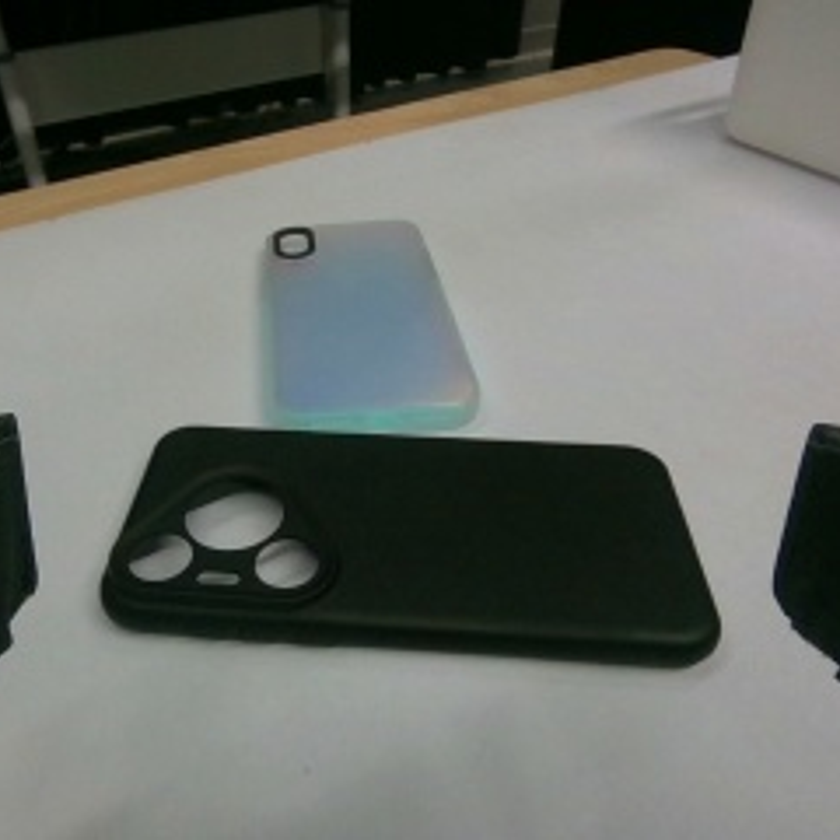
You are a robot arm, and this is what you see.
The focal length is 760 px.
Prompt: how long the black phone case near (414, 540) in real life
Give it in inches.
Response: Around 6.3 in.

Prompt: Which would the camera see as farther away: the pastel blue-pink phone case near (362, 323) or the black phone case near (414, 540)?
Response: The pastel blue-pink phone case.

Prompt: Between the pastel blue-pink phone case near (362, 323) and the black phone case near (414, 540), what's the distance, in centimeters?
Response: Around 11.8 cm.

